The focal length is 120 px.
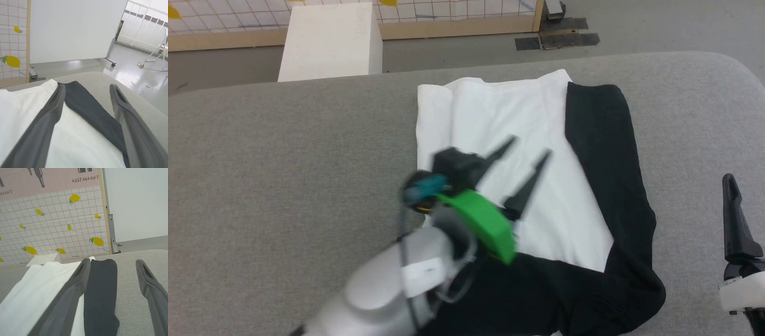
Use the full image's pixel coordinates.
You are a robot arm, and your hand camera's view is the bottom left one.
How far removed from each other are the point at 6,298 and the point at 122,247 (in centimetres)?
105.7

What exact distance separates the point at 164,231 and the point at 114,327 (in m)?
1.100

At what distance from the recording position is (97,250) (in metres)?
1.035

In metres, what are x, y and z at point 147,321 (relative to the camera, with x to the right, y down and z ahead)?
(0.137, 0.153, 0.225)

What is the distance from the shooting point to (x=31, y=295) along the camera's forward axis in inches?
14.83

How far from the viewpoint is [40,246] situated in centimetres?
109.5

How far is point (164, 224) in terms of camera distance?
951 millimetres

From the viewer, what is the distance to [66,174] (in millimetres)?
771

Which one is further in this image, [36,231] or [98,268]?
[36,231]

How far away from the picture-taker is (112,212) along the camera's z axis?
0.975 m

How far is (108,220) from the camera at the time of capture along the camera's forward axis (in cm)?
99.7

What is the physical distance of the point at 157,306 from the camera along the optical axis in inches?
2.33

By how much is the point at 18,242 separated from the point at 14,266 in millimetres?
297

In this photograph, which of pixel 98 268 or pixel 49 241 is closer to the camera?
pixel 98 268

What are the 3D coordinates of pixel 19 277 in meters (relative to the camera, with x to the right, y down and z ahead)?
(-0.247, 0.099, 0.504)

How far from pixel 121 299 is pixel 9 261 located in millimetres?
1238

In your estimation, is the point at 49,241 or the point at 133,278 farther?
the point at 49,241
